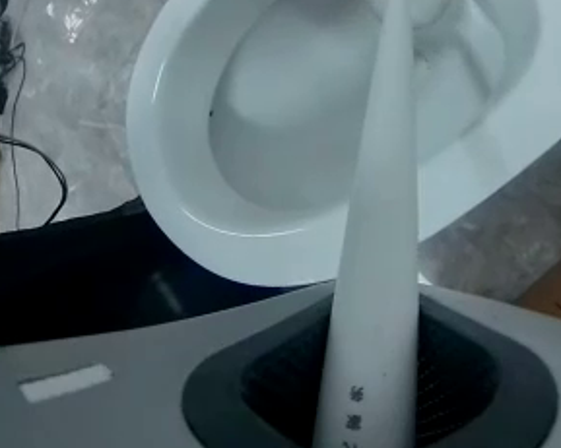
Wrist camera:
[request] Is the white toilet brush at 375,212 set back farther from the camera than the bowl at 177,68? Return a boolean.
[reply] false
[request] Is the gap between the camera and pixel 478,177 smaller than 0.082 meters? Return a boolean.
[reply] false
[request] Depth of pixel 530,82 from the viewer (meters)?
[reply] Looks like 0.140 meters.
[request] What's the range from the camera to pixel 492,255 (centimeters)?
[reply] 53.7 centimeters from the camera.
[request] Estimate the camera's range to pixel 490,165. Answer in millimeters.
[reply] That's 167 millimeters.
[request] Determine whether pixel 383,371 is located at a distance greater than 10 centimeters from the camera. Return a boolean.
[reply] false
